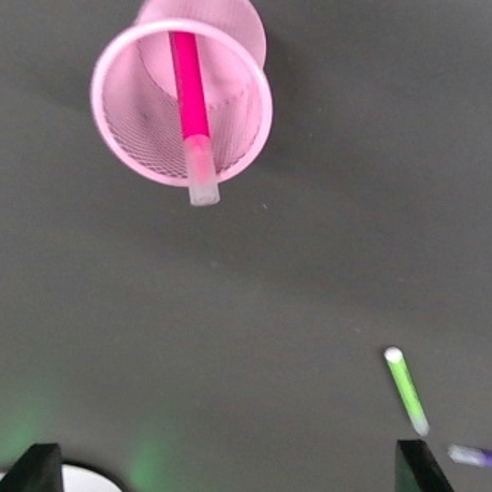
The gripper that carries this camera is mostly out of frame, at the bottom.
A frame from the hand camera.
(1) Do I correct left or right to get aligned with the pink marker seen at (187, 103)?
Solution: left
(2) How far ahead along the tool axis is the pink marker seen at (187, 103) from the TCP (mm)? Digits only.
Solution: 146
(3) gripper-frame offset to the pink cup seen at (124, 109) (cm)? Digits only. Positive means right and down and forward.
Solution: (-6.9, -13.3, 16.0)
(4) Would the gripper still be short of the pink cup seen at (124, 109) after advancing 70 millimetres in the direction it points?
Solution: Yes.
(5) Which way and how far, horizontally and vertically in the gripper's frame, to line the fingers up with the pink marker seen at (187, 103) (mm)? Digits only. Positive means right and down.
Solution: (-32, -134)
